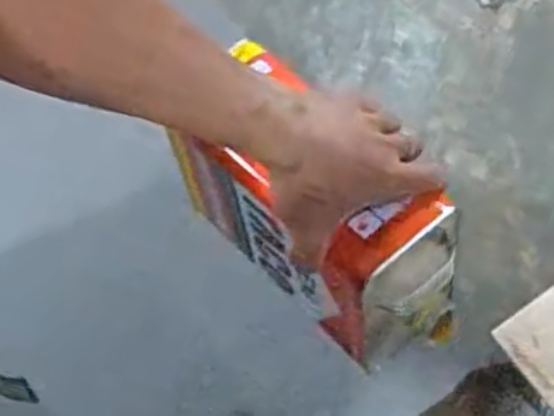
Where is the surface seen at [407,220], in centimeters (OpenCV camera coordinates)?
(9.5, 0.9, 60.2)

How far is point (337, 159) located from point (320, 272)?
0.10 m

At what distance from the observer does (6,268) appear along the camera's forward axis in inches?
40.21

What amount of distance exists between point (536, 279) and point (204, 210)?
0.89 metres

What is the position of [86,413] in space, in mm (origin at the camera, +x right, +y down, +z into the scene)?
(-208, 227, 931)

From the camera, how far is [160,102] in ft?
1.48

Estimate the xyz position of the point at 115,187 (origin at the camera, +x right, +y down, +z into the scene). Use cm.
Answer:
(-19.5, -2.3, 105.5)

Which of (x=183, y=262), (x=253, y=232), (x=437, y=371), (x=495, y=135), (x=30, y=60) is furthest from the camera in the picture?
(x=495, y=135)

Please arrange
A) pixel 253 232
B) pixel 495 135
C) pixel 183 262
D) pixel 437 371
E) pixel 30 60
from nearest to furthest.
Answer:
pixel 30 60 < pixel 253 232 < pixel 437 371 < pixel 183 262 < pixel 495 135

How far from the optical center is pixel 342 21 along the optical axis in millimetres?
1744

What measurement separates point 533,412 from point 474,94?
906 millimetres

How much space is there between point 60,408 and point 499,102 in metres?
1.06

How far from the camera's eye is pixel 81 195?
3.465ft

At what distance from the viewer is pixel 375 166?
584 mm

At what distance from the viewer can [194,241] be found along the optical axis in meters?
1.02

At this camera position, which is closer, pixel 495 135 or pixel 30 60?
pixel 30 60

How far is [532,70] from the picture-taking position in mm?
1650

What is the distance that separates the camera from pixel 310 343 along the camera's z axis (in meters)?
0.97

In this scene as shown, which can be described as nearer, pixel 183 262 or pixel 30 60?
pixel 30 60

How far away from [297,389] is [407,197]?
0.41 metres

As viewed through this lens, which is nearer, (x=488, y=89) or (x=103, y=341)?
(x=103, y=341)

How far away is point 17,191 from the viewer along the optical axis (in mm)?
1060

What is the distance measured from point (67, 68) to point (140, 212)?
0.64m
